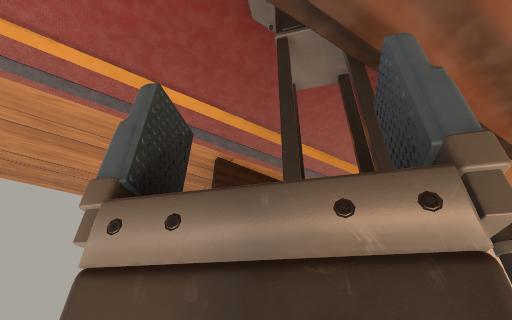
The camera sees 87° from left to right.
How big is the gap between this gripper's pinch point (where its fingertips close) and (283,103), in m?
0.38

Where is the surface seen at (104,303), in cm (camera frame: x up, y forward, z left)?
(-3.3, 6.2, 3.5)

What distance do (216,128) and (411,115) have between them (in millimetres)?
1495

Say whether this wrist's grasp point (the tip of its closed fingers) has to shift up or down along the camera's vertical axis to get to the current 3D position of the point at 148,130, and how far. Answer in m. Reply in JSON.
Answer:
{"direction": "down", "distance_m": 0.019}

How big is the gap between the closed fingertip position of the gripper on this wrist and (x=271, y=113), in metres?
1.33

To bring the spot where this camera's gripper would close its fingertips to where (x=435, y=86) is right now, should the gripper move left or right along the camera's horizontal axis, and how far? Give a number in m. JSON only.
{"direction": "right", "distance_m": 0.048}

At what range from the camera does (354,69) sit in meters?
0.50

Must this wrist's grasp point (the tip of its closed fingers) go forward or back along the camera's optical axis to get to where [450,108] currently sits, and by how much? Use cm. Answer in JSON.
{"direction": "back", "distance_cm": 5.1}

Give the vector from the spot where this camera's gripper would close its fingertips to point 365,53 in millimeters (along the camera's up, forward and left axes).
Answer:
(117, 249, -146)

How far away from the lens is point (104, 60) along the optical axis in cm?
118.1

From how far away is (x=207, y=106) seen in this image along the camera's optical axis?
1387 millimetres

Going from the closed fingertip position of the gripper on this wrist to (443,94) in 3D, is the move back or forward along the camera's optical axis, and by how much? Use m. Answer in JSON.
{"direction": "back", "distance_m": 0.047}

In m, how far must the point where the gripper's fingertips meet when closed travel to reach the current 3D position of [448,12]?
0.24

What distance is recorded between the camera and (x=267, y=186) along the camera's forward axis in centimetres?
7.0

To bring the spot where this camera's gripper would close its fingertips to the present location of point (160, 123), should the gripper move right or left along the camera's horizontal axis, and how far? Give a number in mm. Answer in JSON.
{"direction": "left", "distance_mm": 49}

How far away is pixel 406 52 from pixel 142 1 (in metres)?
1.13

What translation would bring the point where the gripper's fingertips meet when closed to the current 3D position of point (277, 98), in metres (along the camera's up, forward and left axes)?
(0.276, 1.221, -0.101)

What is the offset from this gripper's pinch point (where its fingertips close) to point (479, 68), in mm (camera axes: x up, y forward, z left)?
(71, 173, -242)

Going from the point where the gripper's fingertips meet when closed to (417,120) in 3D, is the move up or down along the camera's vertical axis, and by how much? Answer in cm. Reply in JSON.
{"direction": "down", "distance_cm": 1.9}

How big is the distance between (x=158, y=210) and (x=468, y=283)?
0.07 meters
